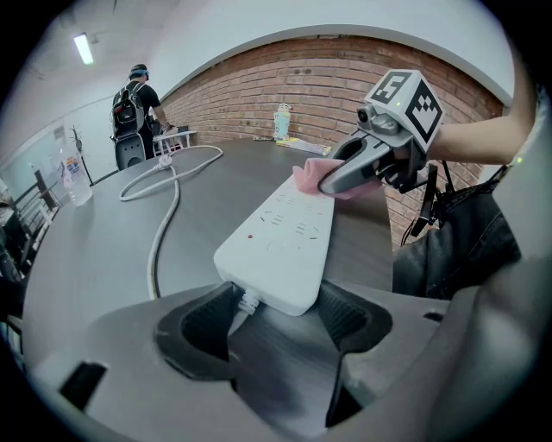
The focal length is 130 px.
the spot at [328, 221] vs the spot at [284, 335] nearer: spot at [284, 335]
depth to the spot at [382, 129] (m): 0.114
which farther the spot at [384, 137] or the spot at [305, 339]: spot at [384, 137]
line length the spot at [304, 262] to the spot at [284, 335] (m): 0.061
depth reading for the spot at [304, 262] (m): 0.101
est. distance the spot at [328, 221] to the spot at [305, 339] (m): 0.104
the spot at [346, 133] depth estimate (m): 0.583
